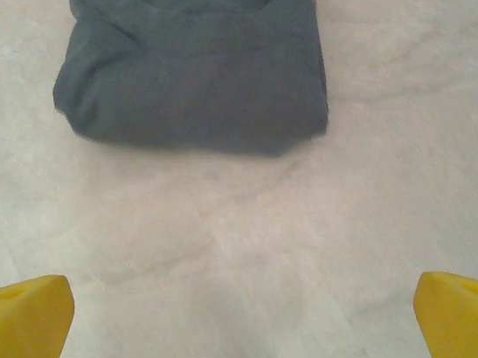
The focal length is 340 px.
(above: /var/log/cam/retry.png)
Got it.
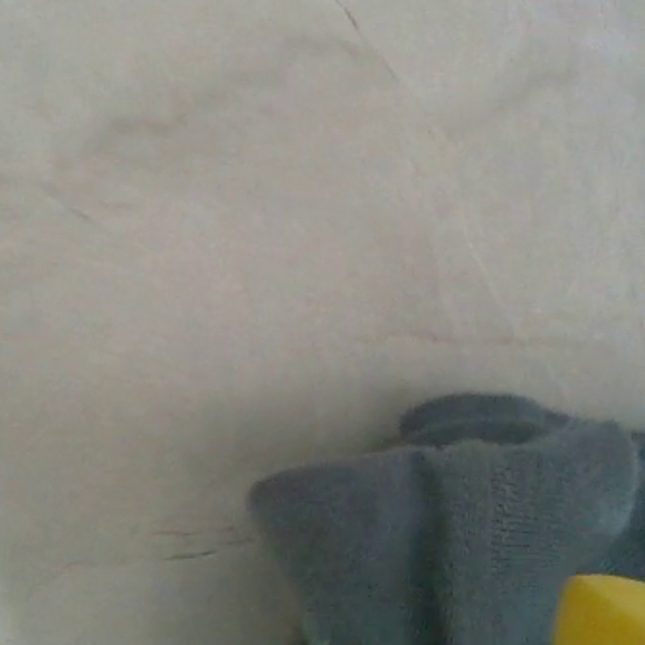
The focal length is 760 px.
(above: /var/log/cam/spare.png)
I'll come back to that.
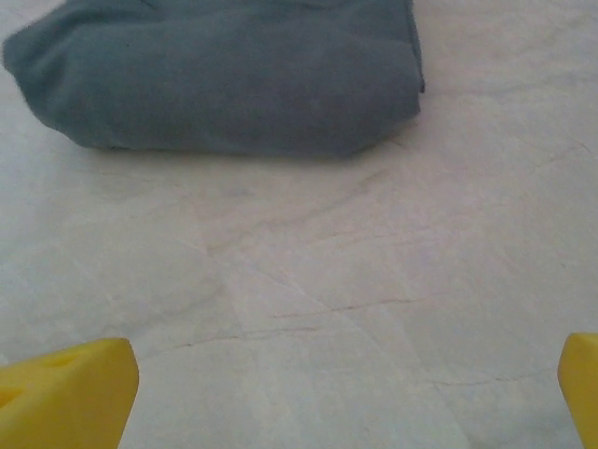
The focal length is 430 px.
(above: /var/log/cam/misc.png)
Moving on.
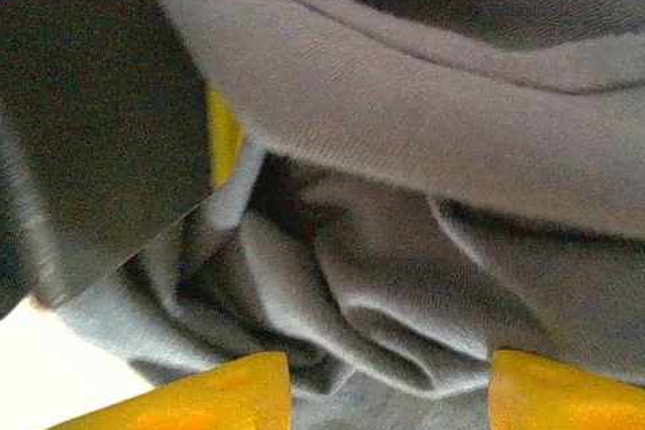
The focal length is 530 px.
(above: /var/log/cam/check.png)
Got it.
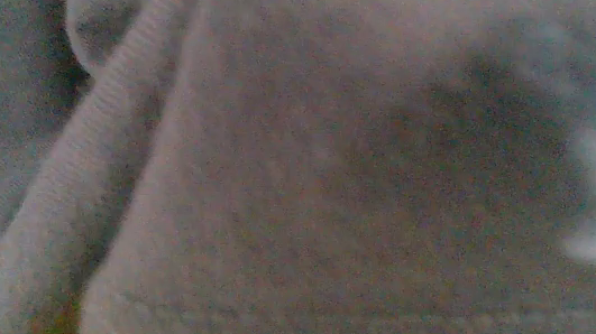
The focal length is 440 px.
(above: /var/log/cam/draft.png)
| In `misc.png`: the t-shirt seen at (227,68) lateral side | left |
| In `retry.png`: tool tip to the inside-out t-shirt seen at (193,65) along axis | 19 centimeters |
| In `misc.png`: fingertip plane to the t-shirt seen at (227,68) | 14 centimeters |
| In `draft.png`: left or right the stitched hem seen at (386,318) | right |
